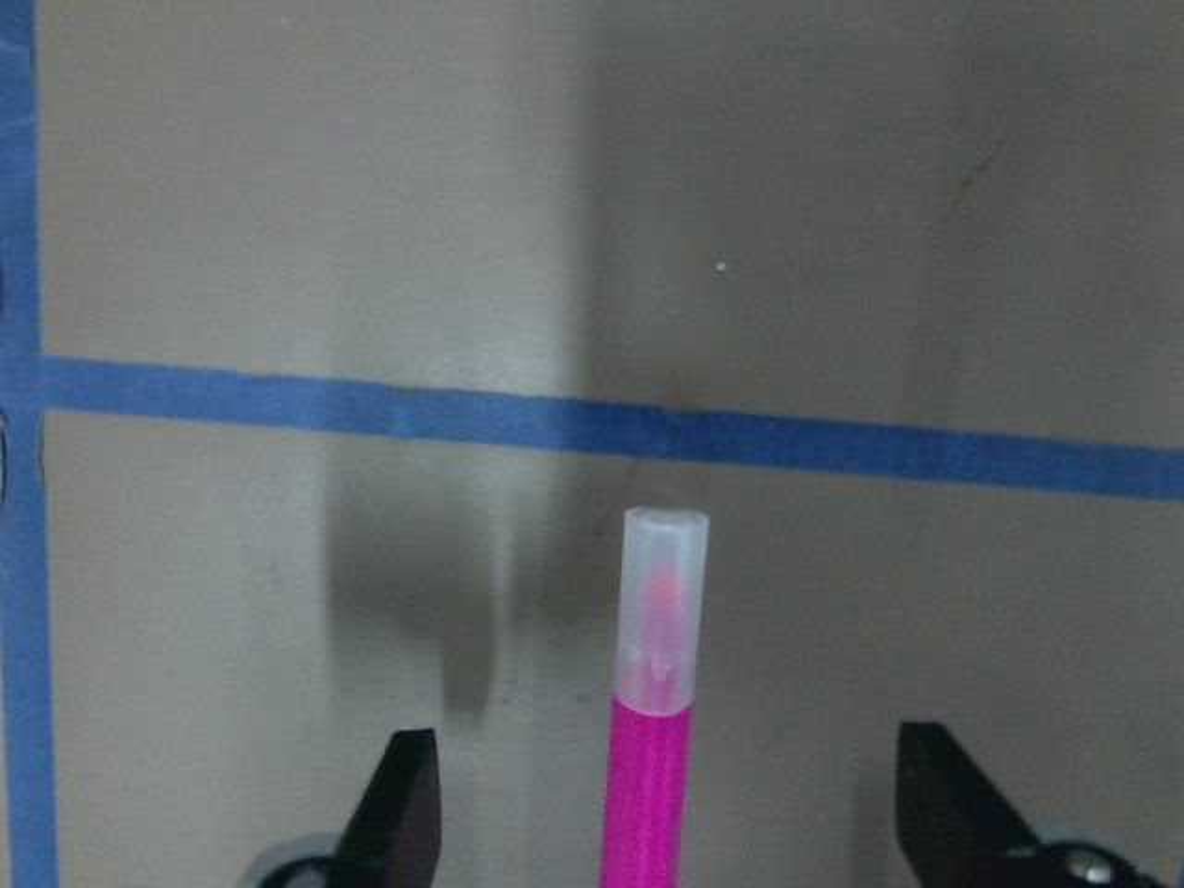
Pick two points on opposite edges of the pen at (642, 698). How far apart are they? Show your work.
Actual span ≈ 1.5 cm
Endpoints: (614, 696), (690, 703)
Apparent span = √((690 − 614)² + (703 − 696)²) = 76 px
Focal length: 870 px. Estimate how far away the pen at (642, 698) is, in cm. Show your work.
Distance from the camera = focal length × actual span / apparent span = 870 × 1.5 / 76 = 17.2 cm
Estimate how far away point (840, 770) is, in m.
0.180
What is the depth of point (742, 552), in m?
0.169
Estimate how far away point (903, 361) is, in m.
0.161
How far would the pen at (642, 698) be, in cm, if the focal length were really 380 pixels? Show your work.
Distance from the camera = focal length × actual span / apparent span = 380 × 1.5 / 76 = 7.5 cm
